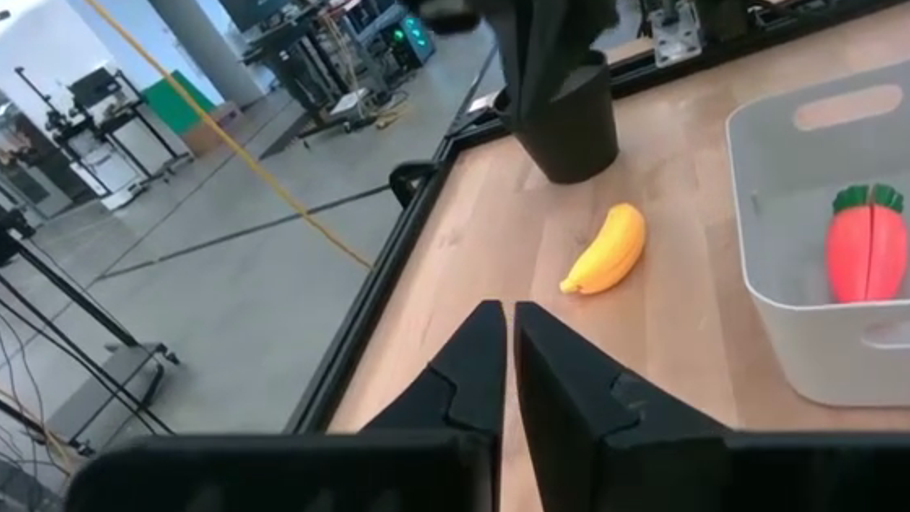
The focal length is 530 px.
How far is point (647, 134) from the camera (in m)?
0.542
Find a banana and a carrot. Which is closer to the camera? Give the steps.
Banana: at (606, 249), depth ≈ 39.6 cm
Carrot: at (866, 244), depth ≈ 27.9 cm
Compare the depths: 27.9 < 39.6
Answer: carrot
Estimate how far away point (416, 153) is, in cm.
324.6
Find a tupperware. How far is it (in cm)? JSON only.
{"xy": [785, 288], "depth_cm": 32.1}
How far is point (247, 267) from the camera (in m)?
3.133
